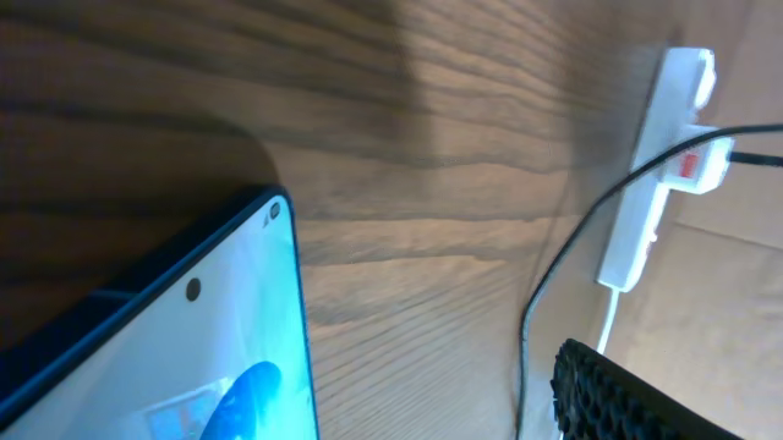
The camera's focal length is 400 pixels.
left or right of the jaws: the phone at (186,368)

Left.

Give the depth of the phone at (186,368) relative to the camera.

8 cm.

